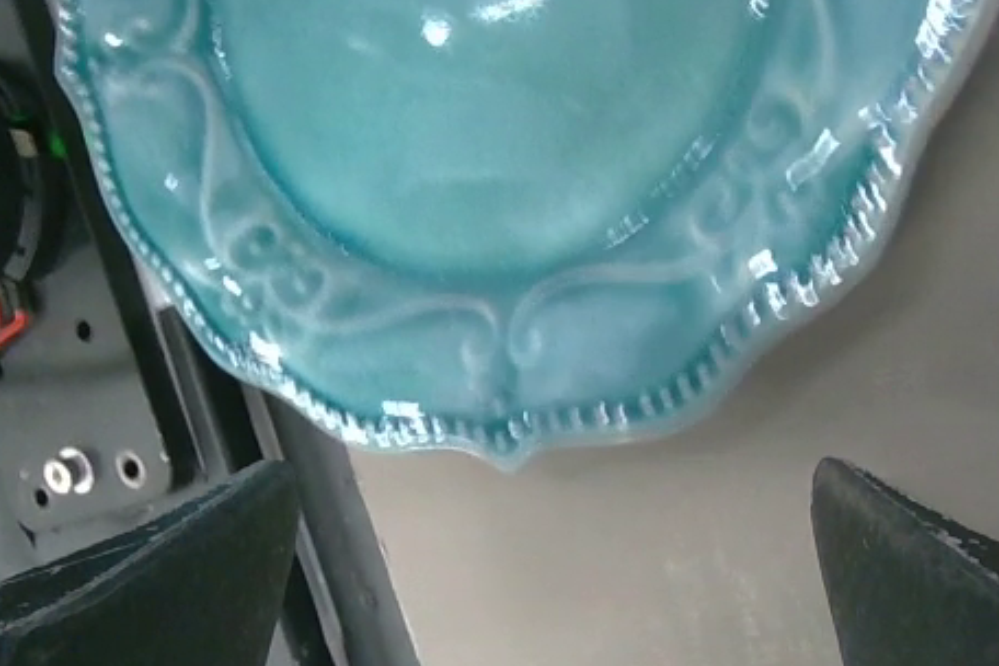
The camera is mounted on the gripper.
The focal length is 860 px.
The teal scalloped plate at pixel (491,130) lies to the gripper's left.
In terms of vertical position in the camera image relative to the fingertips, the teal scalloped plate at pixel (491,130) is further up.
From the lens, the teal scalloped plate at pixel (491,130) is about 175 mm away.
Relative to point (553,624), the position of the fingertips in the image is higher.
